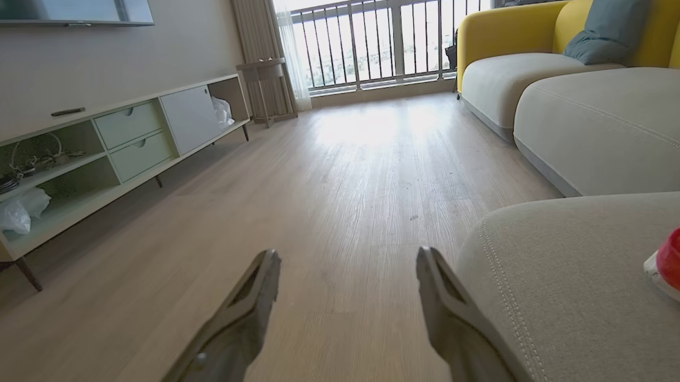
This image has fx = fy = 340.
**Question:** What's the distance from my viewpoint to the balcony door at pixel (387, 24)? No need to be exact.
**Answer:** 3.3m.

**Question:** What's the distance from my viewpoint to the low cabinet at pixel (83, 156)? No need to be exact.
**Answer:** 1.3m.

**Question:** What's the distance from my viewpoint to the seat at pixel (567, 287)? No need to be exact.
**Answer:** 0.3m.

